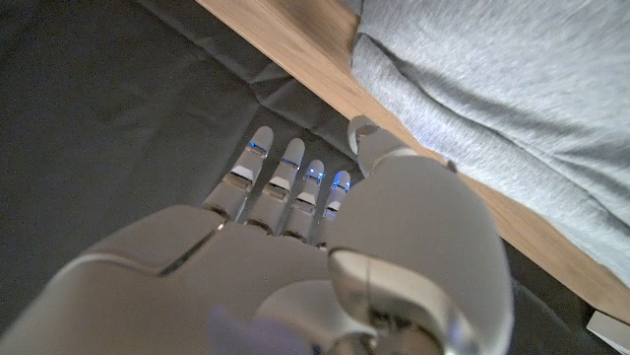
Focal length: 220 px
Comparing the surface at (189, 90) with the surface at (431, 138), the nearer to the camera is the surface at (431, 138).
The segment joining the surface at (431, 138) and the surface at (183, 46) has a length of 35.5 centimetres.
Judging by eye, the surface at (259, 79) is 33.9 centimetres from the camera.
From the viewpoint of this photo, the surface at (238, 115) is 33.6 centimetres away.
Looking at the surface at (458, 106) and the surface at (277, 59), the camera sits closer to the surface at (458, 106).
The distance between the lens and the surface at (183, 46) is 32.2 centimetres.
